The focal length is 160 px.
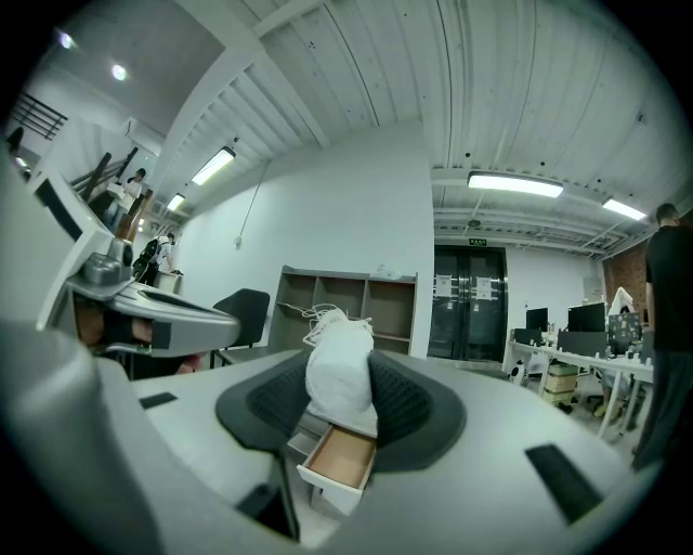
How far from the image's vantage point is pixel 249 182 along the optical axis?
2046 mm

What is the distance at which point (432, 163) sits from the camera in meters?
1.632

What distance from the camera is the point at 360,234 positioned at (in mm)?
1075

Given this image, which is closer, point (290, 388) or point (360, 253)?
point (290, 388)

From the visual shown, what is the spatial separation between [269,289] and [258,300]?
274mm

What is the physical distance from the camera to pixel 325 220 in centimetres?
123.1

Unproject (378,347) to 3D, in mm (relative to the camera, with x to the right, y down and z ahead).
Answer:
(184, 410, 857)

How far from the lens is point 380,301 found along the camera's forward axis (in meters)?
0.920

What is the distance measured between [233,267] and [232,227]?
65.5cm

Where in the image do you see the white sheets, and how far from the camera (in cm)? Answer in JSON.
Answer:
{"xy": [444, 285], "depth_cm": 311.4}

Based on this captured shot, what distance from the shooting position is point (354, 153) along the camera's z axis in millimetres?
1311

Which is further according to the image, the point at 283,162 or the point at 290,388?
the point at 283,162

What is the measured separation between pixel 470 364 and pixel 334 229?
347.6 centimetres

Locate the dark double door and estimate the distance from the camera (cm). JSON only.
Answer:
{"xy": [468, 315], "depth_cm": 277.7}

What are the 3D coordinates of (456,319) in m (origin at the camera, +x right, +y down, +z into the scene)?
(2.242, 0.912, 2.865)

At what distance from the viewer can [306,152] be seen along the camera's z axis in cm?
163.1

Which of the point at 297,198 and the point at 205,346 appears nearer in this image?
the point at 205,346

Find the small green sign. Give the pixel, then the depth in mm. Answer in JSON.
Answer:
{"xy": [478, 243], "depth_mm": 2439}

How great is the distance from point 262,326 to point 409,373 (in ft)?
4.340

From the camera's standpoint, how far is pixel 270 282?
4.352 ft
